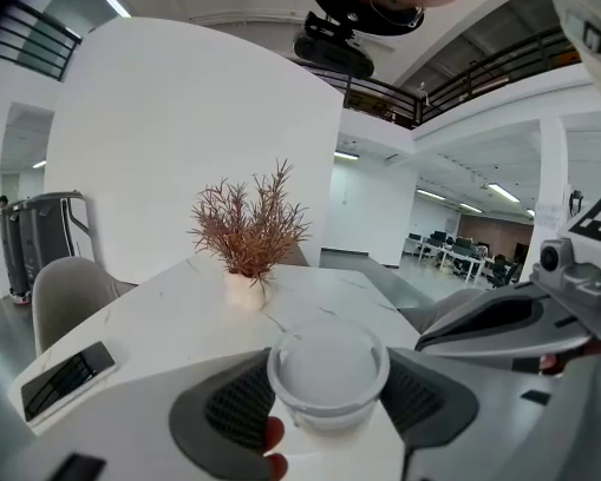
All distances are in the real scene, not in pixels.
Measured point to point, point (169, 310) and point (224, 257) are 0.172 m apart.
Measured point to point, point (185, 289) and point (346, 276) are 0.509 m apart.
Measured point to point, point (450, 134) and point (325, 308) are 2.992 m apart.
Taking point (169, 310) as the reference, point (450, 134) is farther away by 1.506 m.
Along the camera's viewing axis, point (474, 250) is 3.062 m out.
By my estimate, point (346, 276) is 0.622 m from the camera.
The distance between the lens and point (325, 308) is 0.399 m.
The distance between the camera and point (185, 289) comes out to 0.420 m.
